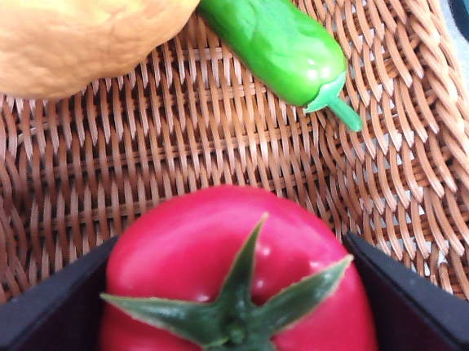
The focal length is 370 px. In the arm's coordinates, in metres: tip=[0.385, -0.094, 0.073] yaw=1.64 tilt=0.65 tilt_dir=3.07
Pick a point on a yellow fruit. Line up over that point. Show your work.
Yellow fruit: pixel (57, 25)
Spot straight below the gripper: (237, 244)
Error right in the image ≈ -0.058 m
Error up in the image ≈ 0.066 m
Image right, in the arm's axes = (cos(yaw), sin(yaw)) = (cos(1.64), sin(1.64)) = (-0.069, 0.998)
Image up, in the arm's axes = (-sin(yaw), cos(yaw)) = (-0.998, -0.069)
Move = error right · image right + error up · image up = -0.058 · (-0.069, 0.998) + 0.066 · (-0.998, -0.069) = (-0.062, -0.062) m
Target = tip + move = (0.385, -0.094) + (-0.062, -0.062) = (0.323, -0.156) m
Distance to move = √((-0.062)² + (-0.062)²) = 0.088 m
Lined up already (within 0.02 m)? 0.088 ≥ 0.02, so no
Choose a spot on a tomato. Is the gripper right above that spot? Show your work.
Tomato: pixel (176, 253)
Spot straight below the gripper: (237, 244)
Error right in the image ≈ -0.017 m
Error up in the image ≈ -0.004 m
Image right, in the arm's axes = (cos(yaw), sin(yaw)) = (cos(1.64), sin(1.64)) = (-0.069, 0.998)
Image up, in the arm's axes = (-sin(yaw), cos(yaw)) = (-0.998, -0.069)
Move = error right · image right + error up · image up = -0.017 · (-0.069, 0.998) + (-0.004) · (-0.998, -0.069) = (0.005, -0.017) m
Target = tip + move = (0.385, -0.094) + (0.005, -0.017) = (0.390, -0.111) m
Distance to move = √(0.005² + (-0.017)²) = 0.018 m
Lined up (within 0.02 m)? 0.018 < 0.02, so yes
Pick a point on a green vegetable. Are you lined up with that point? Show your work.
Green vegetable: pixel (287, 49)
Spot straight below the gripper: (237, 244)
Error right in the image ≈ 0.020 m
Error up in the image ≈ 0.074 m
Image right, in the arm's axes = (cos(yaw), sin(yaw)) = (cos(1.64), sin(1.64)) = (-0.069, 0.998)
Image up, in the arm's axes = (-sin(yaw), cos(yaw)) = (-0.998, -0.069)
Move = error right · image right + error up · image up = 0.020 · (-0.069, 0.998) + 0.074 · (-0.998, -0.069) = (-0.075, 0.015) m
Target = tip + move = (0.385, -0.094) + (-0.075, 0.015) = (0.310, -0.079) m
Distance to move = √((-0.075)² + 0.015²) = 0.076 m
Lined up (within 0.02 m)? 0.076 ≥ 0.02, so no
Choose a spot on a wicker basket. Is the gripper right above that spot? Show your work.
Wicker basket: pixel (66, 171)
Spot straight below the gripper: (237, 244)
Error right in the image ≈ -0.068 m
Error up in the image ≈ 0.033 m
Image right, in the arm's axes = (cos(yaw), sin(yaw)) = (cos(1.64), sin(1.64)) = (-0.069, 0.998)
Image up, in the arm's axes = (-sin(yaw), cos(yaw)) = (-0.998, -0.069)
Move = error right · image right + error up · image up = -0.068 · (-0.069, 0.998) + 0.033 · (-0.998, -0.069) = (-0.028, -0.070) m
Target = tip + move = (0.385, -0.094) + (-0.028, -0.070) = (0.357, -0.164) m
Distance to move = √((-0.028)² + (-0.070)²) = 0.075 m
Lined up (within 0.02 m)? 0.075 ≥ 0.02, so no
